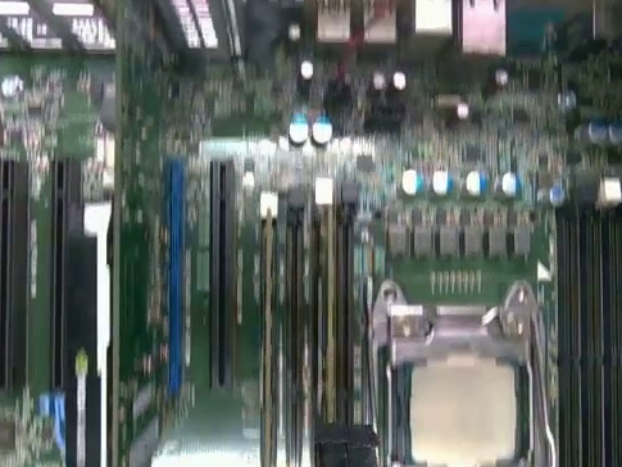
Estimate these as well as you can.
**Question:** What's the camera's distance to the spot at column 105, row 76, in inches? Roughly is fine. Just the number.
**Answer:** 8

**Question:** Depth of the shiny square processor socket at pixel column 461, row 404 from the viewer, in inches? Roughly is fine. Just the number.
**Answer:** 8

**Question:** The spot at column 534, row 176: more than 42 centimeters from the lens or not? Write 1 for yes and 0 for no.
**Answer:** 0

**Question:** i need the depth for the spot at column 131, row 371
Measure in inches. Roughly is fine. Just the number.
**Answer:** 6

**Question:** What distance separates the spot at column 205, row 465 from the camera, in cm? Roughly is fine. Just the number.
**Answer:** 20

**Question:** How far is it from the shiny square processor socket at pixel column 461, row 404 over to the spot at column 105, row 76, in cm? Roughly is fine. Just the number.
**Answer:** 19

